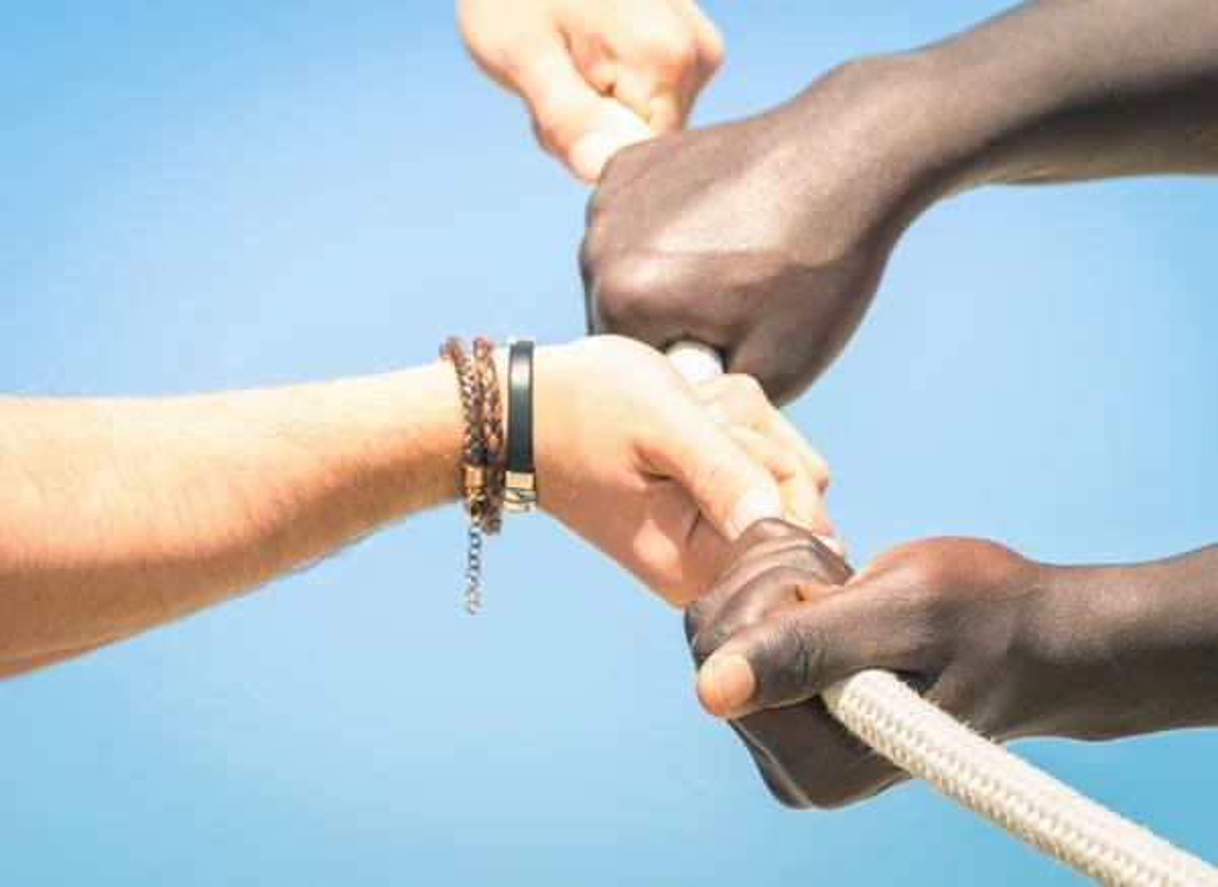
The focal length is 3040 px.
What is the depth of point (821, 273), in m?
1.052
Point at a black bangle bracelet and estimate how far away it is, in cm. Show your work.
Location: (520, 429)
Edge pixels: (518, 512), (520, 339)
Apparent size = √((520 − 518)² + (512 − 339)²) = 173 px
True size ≈ 6.2 cm
Distance = focal length × true size ÷ apparent size = 3040 × 6.2 ÷ 173 = 108.9 cm
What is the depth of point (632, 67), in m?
1.140
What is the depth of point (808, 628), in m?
0.845
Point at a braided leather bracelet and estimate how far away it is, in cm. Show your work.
Location: (469, 465)
Edge pixels: (457, 337), (478, 609)
Apparent size = √((478 − 457)² + (609 − 337)²) = 273 px
True size ≈ 9.8 cm
Distance = focal length × true size ÷ apparent size = 3040 × 9.8 ÷ 273 = 109.1 cm
